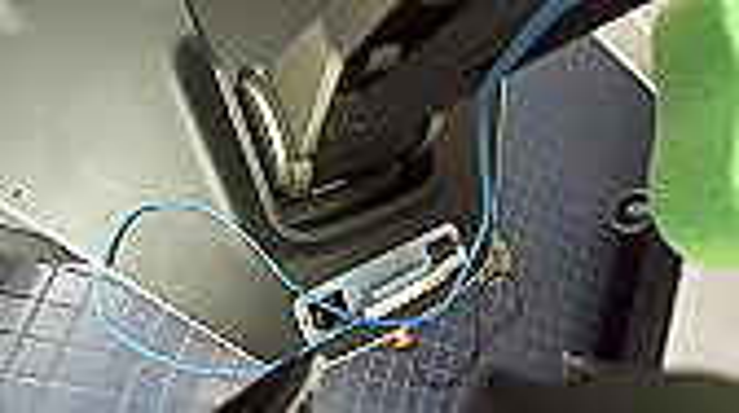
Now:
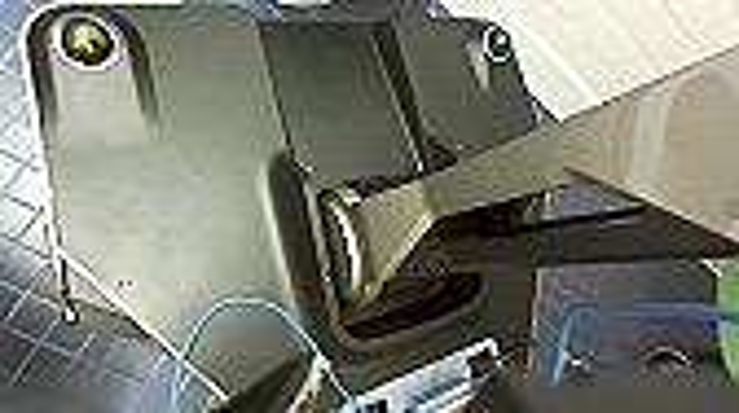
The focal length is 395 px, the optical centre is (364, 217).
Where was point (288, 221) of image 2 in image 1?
[205, 114]
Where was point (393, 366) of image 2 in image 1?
[348, 257]
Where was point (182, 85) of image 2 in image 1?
out of view
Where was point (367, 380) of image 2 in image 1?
[318, 274]
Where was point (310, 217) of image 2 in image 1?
[225, 102]
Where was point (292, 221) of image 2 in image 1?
[209, 113]
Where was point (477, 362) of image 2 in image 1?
[436, 248]
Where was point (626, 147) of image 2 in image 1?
out of view
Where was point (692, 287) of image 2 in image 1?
hidden
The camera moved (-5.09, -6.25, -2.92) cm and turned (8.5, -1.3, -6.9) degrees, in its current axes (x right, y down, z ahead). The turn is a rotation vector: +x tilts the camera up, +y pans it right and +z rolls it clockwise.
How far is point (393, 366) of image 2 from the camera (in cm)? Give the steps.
Match in image 1: (348, 257)
Lens distortion: small
With the camera's turn undone = (348, 257) rotated by (-8.5, 1.3, 6.9) degrees = (348, 316)
Shift in y = 316 − 366 = -50 px
Pixels from centre = 316 − 217 = 99 px
Depth = (focal length × move down − pixels from centre × move ahead) / shift = (395 × (-6.25) − 99 × (-2.92)) / (-50) = (-2468.75 − (-289.08)) / (-50) = -2179.67 / (-50) = 43.6 cm
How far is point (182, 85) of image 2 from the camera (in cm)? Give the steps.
Match in image 1: out of view, so can't triangulate
Depth ≈ 40.6 cm
